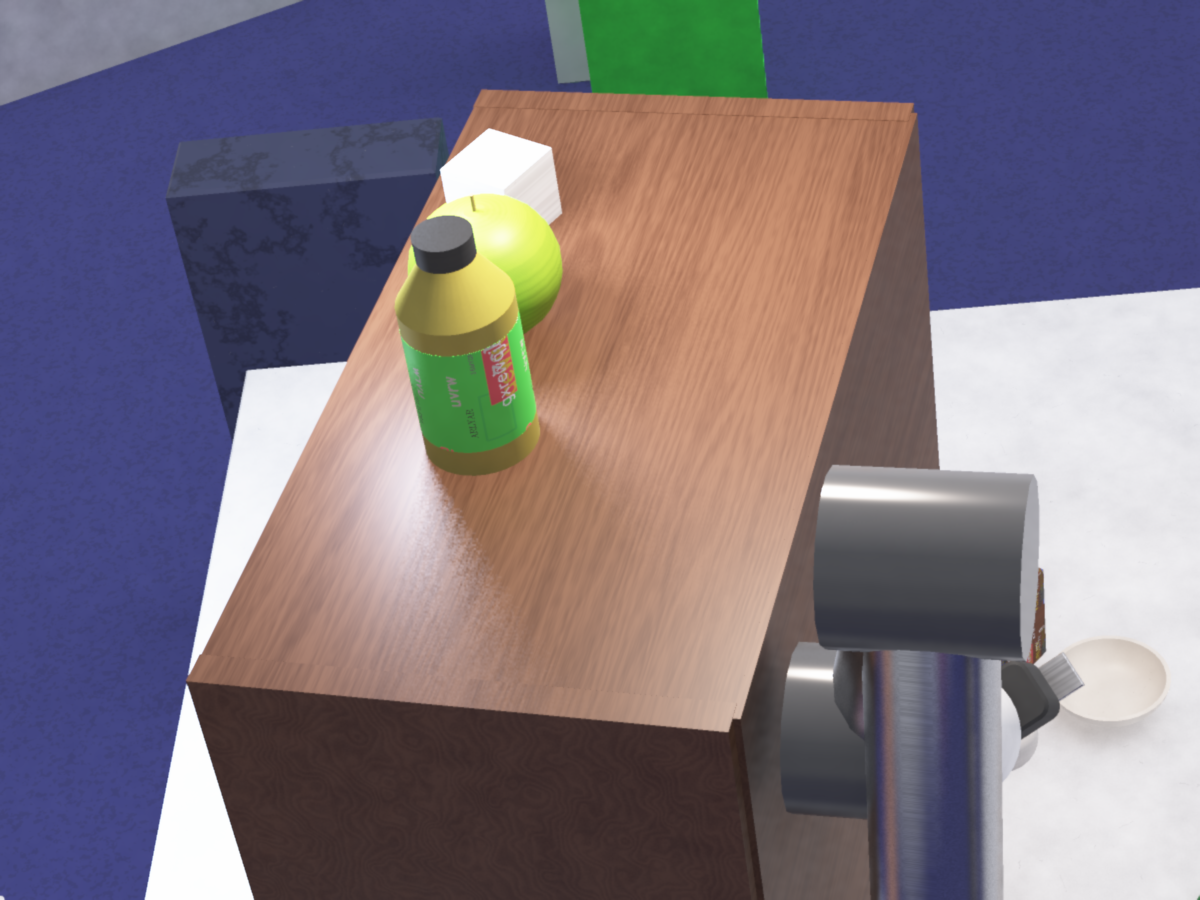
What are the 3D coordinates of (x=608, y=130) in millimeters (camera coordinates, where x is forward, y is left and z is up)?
(1605, -5, 184)

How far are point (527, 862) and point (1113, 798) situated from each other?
635mm

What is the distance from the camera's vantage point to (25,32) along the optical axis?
4.370 metres

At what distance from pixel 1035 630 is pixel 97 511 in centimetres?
194.2

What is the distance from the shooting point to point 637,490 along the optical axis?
1359mm

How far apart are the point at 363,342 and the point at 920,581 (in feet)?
1.416

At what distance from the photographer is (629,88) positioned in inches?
157.34

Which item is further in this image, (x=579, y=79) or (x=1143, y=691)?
(x=579, y=79)

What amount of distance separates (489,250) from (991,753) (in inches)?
15.07

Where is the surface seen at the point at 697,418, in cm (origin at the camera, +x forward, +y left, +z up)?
(139.5, -4.9, 1.6)

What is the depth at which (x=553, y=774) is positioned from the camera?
127.3 centimetres

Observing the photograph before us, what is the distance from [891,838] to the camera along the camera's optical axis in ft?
4.027

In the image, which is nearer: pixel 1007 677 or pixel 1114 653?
pixel 1007 677

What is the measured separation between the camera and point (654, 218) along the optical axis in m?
1.532

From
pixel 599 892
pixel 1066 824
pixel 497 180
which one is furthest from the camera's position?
pixel 1066 824

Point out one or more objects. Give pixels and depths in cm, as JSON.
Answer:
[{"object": "bottle", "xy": [465, 353], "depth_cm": 133.4}]

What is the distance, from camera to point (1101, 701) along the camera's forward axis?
1.896m

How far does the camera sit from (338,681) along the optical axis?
1.281m
